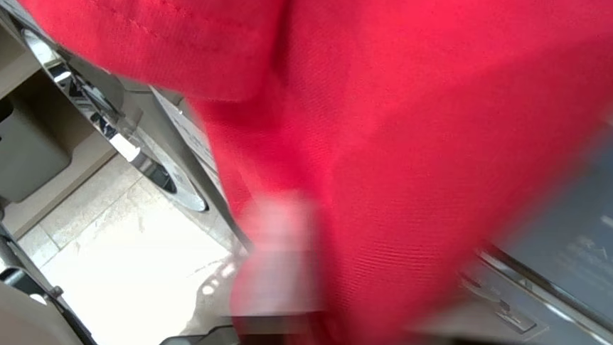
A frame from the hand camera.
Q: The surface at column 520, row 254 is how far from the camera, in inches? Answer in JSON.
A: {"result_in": 5.4}
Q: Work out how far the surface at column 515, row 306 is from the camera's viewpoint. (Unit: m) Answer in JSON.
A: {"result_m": 0.169}
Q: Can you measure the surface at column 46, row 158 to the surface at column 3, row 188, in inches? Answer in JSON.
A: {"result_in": 5.8}
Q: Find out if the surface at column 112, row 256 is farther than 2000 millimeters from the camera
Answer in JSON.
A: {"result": false}
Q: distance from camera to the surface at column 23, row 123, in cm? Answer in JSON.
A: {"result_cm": 129.4}
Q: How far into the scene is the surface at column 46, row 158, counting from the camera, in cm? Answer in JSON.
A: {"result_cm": 141.0}
